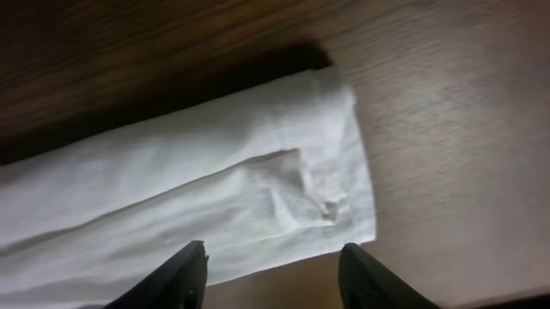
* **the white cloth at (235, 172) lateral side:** left
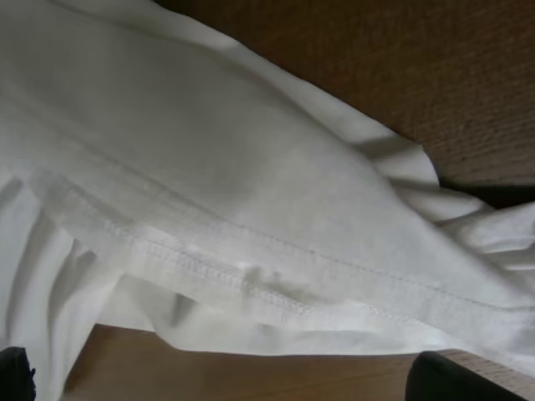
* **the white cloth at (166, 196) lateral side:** left
